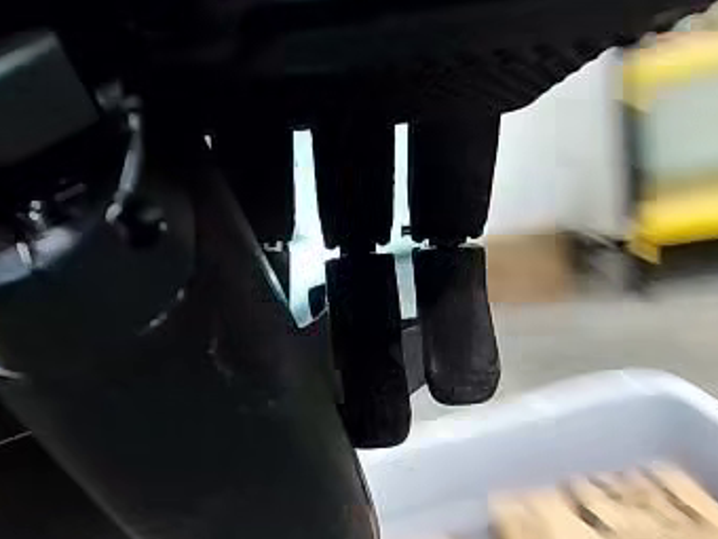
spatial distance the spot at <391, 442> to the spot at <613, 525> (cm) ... 35
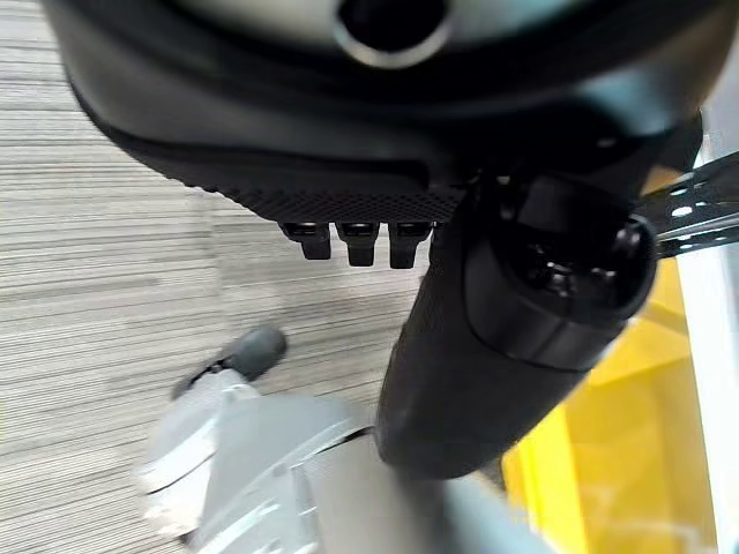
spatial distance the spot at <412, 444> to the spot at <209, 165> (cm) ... 9
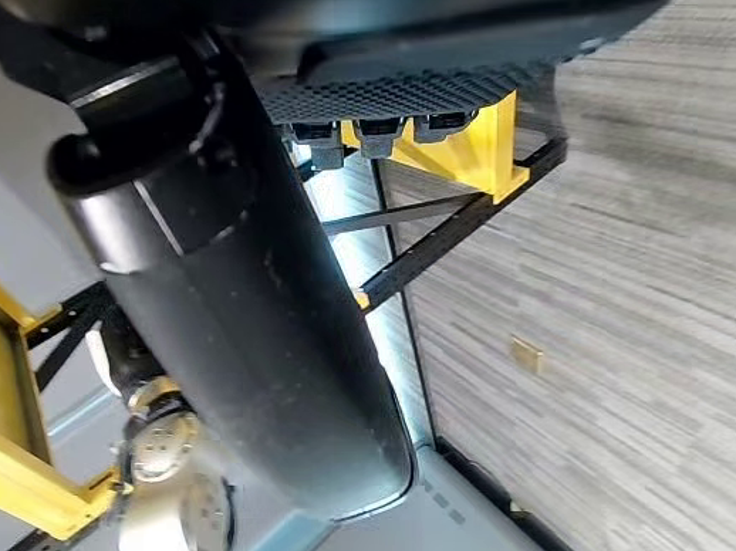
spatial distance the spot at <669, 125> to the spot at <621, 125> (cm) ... 7
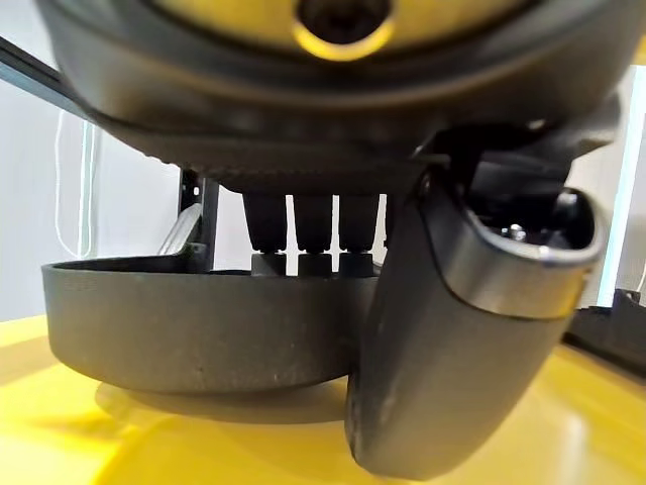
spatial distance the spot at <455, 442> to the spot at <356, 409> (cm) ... 3
